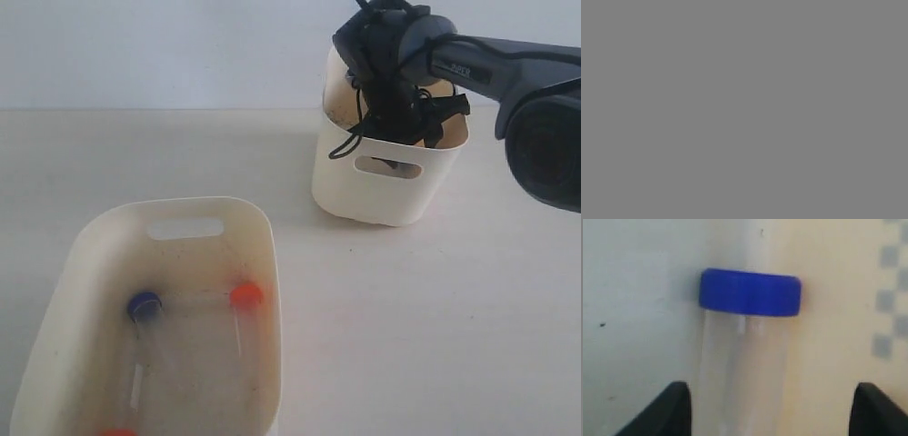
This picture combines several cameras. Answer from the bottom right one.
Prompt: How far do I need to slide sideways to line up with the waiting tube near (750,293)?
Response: Left by 7 mm.

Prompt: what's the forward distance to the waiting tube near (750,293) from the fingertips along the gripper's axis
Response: 20 mm.

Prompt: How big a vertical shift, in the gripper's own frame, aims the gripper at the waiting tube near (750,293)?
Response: Up by 28 mm.

